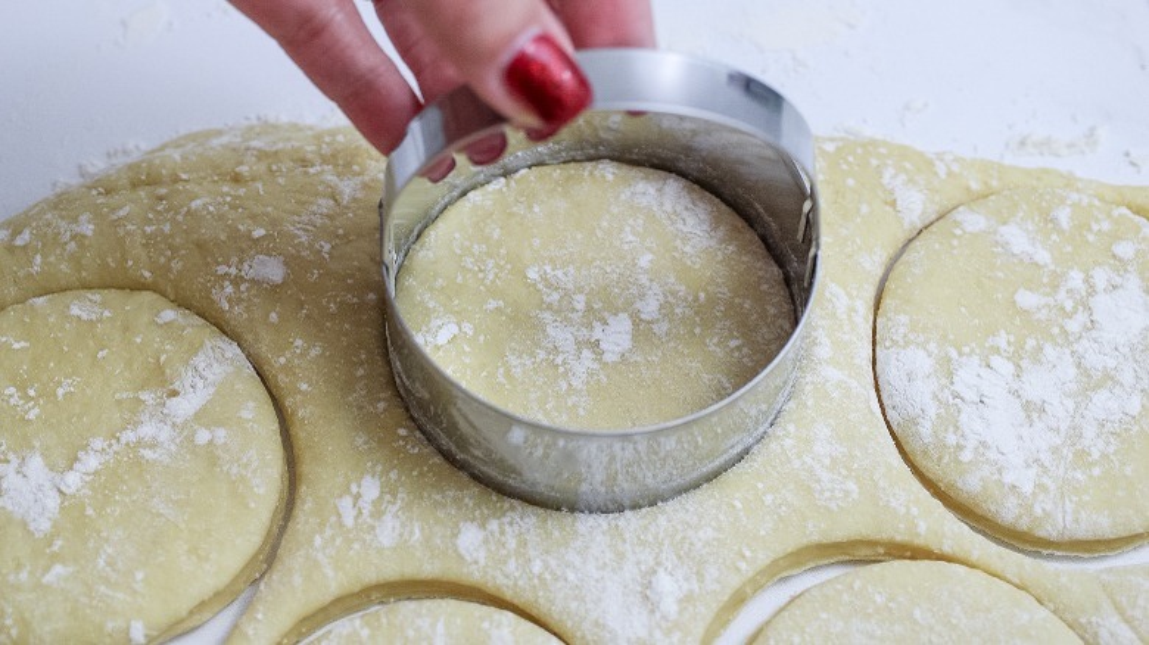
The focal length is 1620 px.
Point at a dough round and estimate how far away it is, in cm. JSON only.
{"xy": [594, 296], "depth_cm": 31.8}
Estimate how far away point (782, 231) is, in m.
0.322
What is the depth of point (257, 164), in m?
0.345
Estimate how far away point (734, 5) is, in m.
0.412
